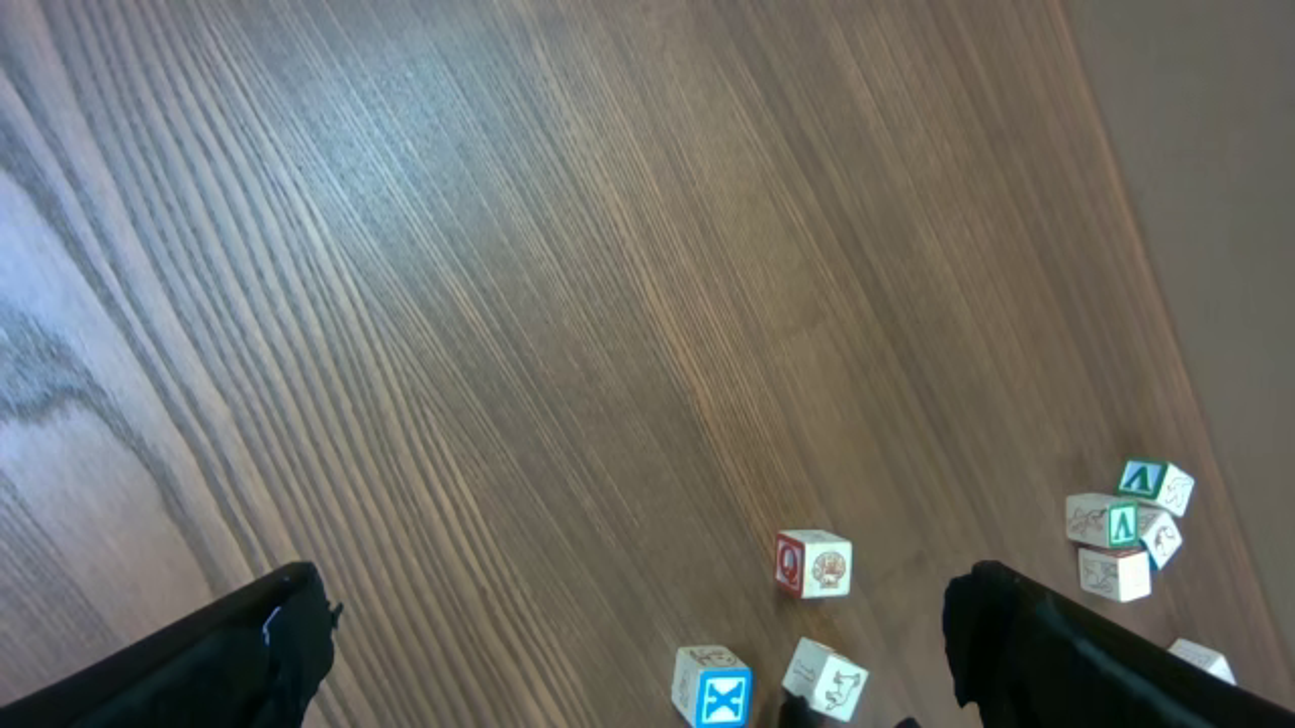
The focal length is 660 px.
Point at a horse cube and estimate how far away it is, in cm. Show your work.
Position in the image: (713, 680)
Opposite edges: (672, 686), (753, 686)
Size in the image = 753 - 672 = 81 px
Physical size: about 4.2 cm
Distance = focal length * physical size / size in the image = 660 * 4.2 / 81 = 34.2 cm
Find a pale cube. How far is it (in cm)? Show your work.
Position in the image: (812, 553)
Opposite edges: (775, 564), (850, 564)
Size in the image = 850 - 775 = 75 px
Physical size: about 4.0 cm
Distance = focal length * physical size / size in the image = 660 * 4.0 / 75 = 35.2 cm
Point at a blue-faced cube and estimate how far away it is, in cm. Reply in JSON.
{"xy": [1158, 484], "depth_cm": 45.3}
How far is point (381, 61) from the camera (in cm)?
30.6
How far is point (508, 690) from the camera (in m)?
0.32
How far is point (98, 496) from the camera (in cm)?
26.8
